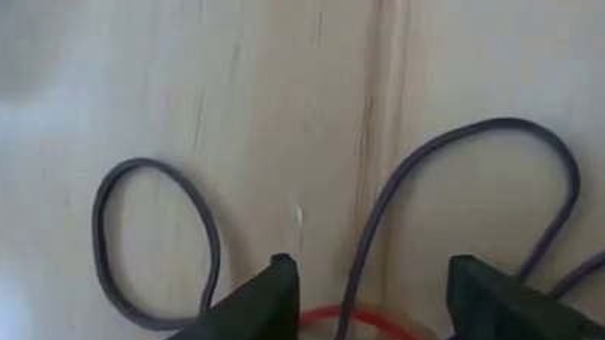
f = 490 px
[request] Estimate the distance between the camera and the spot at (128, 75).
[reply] 5.2 in.
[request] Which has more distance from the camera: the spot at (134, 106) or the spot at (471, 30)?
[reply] The spot at (134, 106).
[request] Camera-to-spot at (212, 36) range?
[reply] 4.9 in.
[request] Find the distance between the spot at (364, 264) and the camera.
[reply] 4.4 in.
